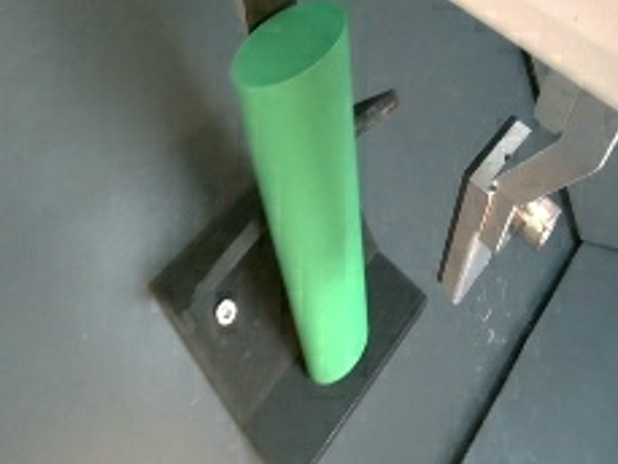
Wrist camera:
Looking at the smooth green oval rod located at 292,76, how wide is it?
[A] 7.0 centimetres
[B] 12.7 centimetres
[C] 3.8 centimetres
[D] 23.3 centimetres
C
